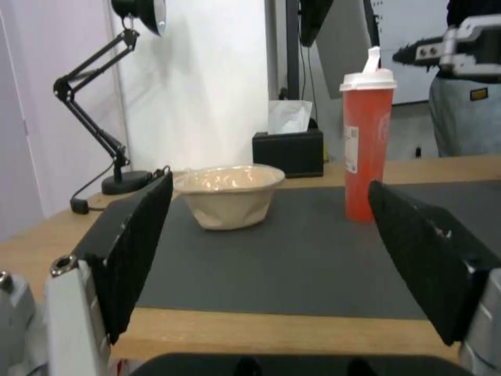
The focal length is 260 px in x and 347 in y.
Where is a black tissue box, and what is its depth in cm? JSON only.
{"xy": [296, 153], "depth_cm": 71.0}
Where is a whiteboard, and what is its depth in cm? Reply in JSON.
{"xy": [406, 21], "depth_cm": 227.8}
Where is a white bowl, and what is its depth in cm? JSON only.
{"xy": [227, 197], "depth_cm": 42.7}
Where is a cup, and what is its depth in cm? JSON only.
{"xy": [368, 90], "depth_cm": 39.0}
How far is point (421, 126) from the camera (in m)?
2.653
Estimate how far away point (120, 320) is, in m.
0.087
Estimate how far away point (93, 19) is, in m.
0.858
